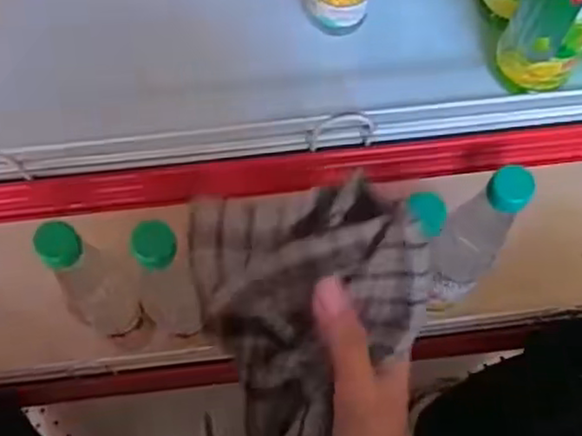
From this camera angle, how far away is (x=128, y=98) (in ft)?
1.895

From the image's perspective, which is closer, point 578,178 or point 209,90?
point 209,90

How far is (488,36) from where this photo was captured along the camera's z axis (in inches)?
21.03

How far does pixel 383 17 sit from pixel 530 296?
13.85 inches

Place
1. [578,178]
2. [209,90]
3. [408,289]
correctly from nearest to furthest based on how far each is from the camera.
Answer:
[408,289], [209,90], [578,178]

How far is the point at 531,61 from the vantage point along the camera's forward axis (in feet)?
1.561

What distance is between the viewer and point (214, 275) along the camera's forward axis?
0.302 metres

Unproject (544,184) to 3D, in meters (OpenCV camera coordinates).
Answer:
(0.273, -0.034, 0.748)

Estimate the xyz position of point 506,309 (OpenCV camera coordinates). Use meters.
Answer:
(0.235, 0.101, 0.742)

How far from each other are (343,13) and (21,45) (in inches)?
9.66

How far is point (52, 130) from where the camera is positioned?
21.84 inches

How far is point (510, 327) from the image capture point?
28.46 inches

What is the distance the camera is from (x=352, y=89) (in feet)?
1.914

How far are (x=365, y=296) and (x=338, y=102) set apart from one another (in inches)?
12.31

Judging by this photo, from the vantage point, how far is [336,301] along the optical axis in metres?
0.295

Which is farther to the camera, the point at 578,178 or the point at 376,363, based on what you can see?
the point at 578,178

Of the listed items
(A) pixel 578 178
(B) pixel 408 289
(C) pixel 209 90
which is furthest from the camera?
(A) pixel 578 178

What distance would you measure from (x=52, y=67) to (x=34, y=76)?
16 mm

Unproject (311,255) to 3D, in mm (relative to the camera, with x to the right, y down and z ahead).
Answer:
(9, 17, 297)

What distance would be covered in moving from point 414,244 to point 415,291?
22mm

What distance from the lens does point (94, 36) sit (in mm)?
561

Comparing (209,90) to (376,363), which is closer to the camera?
(376,363)

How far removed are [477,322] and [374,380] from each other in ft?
1.519
